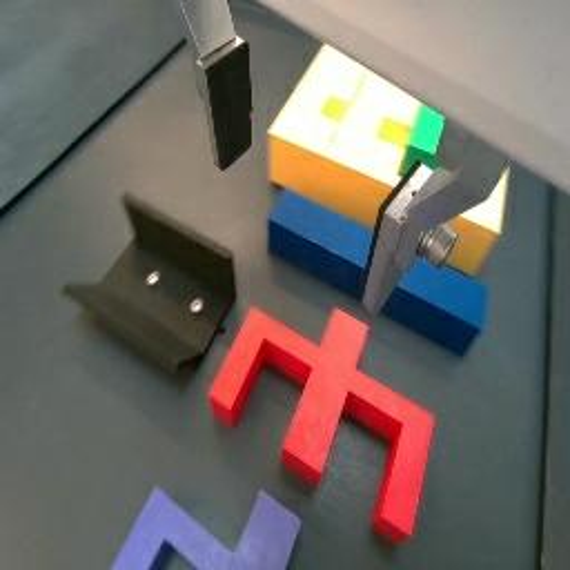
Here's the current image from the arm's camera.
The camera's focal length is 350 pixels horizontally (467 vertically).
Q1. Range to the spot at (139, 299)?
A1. 32.2 centimeters

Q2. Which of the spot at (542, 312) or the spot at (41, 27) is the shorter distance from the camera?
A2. the spot at (542, 312)

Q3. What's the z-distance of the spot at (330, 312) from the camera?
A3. 32.7 centimeters

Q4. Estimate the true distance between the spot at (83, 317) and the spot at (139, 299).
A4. 5.2 centimeters

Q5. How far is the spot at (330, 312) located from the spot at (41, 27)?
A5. 42.6 centimeters

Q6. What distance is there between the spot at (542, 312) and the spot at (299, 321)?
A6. 23.5 centimeters

